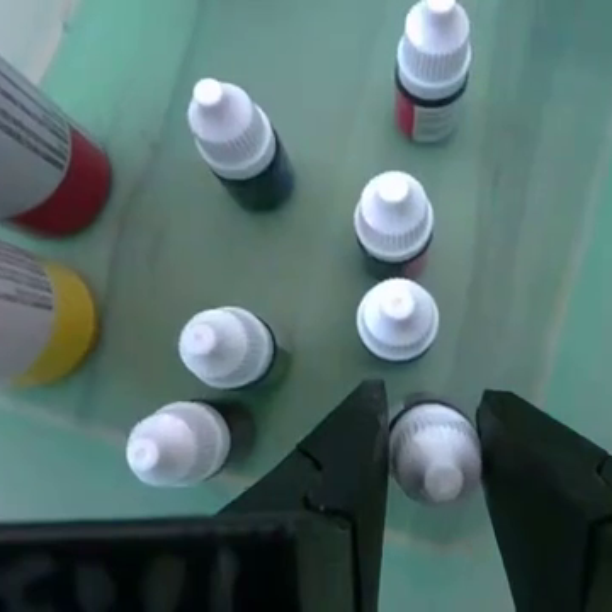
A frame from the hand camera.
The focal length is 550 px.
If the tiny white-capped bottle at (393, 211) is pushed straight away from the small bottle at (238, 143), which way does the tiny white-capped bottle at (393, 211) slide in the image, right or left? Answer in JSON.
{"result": "right"}
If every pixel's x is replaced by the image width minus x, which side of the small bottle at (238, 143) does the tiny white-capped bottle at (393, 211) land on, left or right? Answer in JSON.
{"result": "left"}
